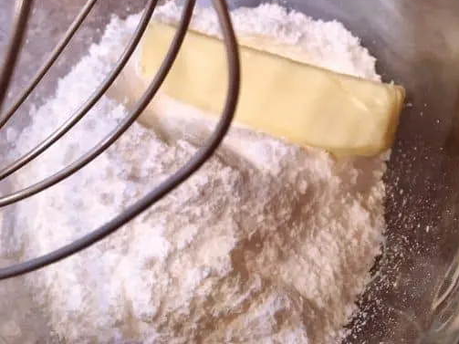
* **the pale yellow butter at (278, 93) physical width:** 3 centimetres.
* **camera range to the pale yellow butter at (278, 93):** 48 centimetres.
